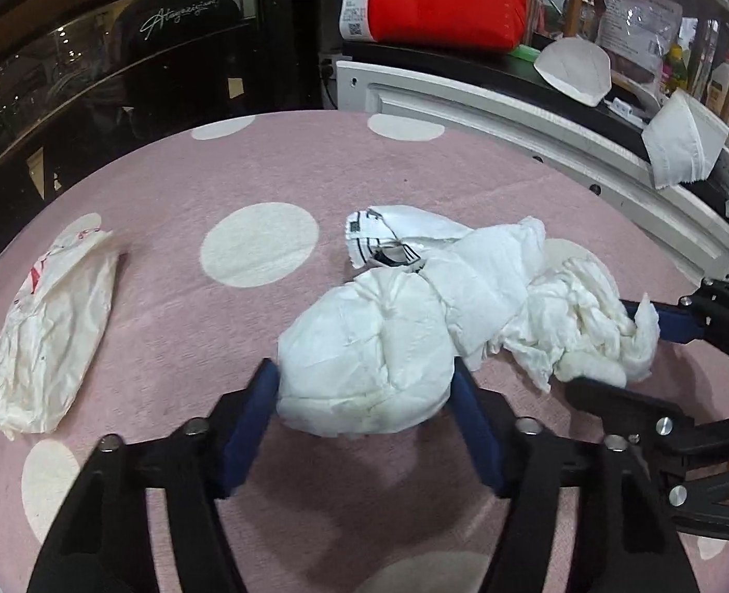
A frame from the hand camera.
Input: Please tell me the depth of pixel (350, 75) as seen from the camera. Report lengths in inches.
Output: 16.6
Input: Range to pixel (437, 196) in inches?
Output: 7.8
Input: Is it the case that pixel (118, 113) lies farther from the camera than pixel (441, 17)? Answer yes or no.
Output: Yes
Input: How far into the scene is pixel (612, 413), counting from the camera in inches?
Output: 3.5
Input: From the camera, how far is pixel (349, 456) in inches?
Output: 4.3
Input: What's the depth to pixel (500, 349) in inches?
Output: 5.3
